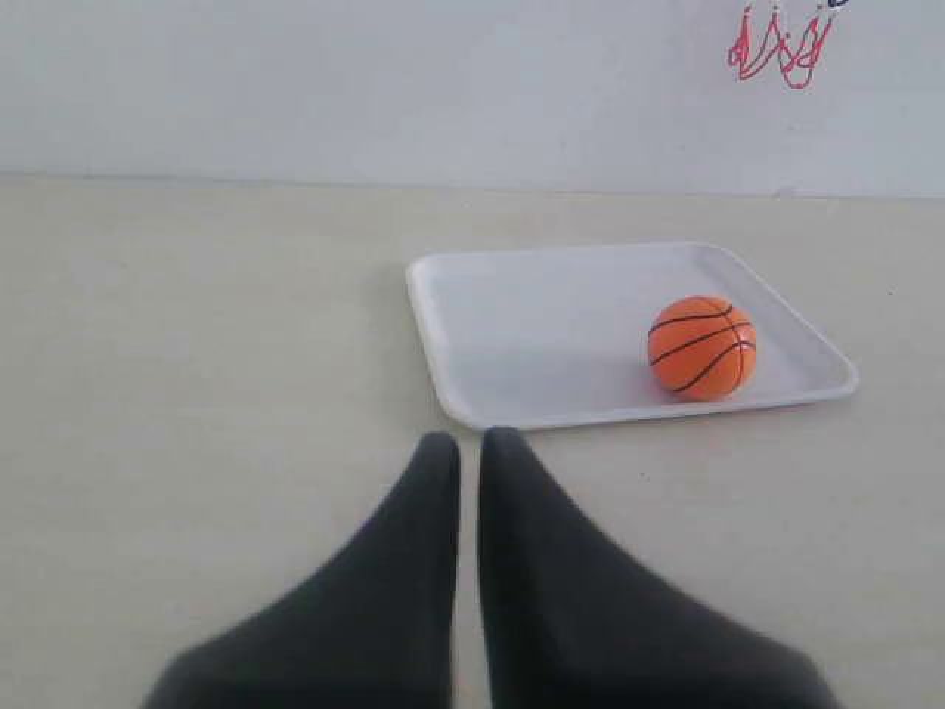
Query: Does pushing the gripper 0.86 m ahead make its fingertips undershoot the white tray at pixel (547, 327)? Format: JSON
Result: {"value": false}
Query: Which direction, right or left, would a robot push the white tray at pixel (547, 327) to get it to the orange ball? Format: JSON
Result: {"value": "right"}
